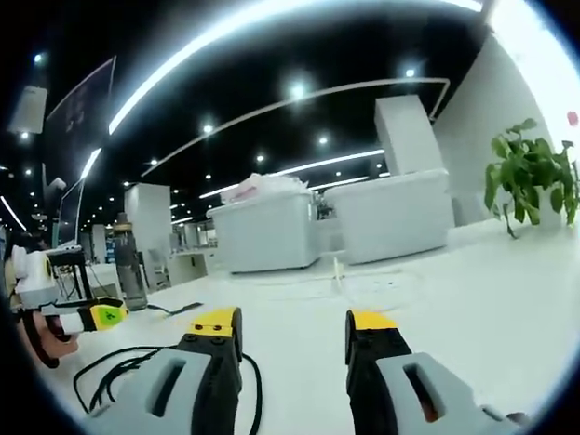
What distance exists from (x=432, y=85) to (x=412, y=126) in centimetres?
120.4

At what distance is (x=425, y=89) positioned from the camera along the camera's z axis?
7.720 feet

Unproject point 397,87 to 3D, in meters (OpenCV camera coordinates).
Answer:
(1.844, -2.261, 2.469)

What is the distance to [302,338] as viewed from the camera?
0.226 metres

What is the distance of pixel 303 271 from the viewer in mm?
642

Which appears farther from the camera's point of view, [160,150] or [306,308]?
[160,150]

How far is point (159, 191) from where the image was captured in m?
4.571

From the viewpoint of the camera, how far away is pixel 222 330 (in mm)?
80

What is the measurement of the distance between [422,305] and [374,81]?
3071 millimetres

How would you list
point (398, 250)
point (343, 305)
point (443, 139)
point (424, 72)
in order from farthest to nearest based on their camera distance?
point (443, 139)
point (424, 72)
point (398, 250)
point (343, 305)

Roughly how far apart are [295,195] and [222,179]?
521.7 centimetres

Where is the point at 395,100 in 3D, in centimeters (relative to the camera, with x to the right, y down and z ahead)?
(166.9, -188.6, 241.3)

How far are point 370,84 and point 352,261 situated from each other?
9.285ft

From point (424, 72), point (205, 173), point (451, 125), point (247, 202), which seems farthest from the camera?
point (205, 173)

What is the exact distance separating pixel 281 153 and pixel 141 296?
4.675m

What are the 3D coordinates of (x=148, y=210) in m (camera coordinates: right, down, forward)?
(-3.699, -0.177, 4.159)

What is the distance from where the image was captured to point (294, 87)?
2.515m

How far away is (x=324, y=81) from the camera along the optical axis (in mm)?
2409

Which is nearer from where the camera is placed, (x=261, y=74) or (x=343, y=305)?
(x=343, y=305)

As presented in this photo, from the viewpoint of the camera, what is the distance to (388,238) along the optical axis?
544 mm

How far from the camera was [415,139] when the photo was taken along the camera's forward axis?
7.591ft

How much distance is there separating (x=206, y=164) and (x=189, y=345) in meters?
5.105

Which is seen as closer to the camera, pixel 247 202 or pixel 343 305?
pixel 343 305
